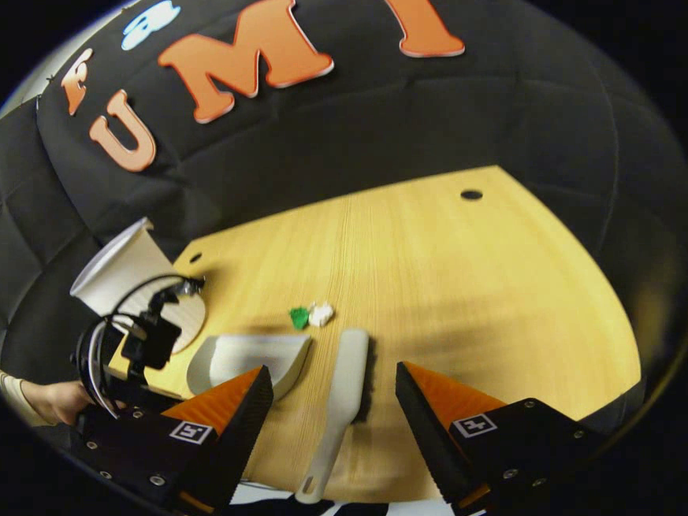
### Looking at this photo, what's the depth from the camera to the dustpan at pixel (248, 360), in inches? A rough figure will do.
13 in

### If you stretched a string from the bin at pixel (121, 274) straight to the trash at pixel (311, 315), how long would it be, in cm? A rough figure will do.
34 cm

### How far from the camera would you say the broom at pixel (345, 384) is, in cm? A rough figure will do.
22 cm

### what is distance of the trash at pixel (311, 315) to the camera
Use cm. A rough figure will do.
36 cm

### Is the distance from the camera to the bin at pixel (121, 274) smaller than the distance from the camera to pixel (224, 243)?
yes

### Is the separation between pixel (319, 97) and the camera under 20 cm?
no

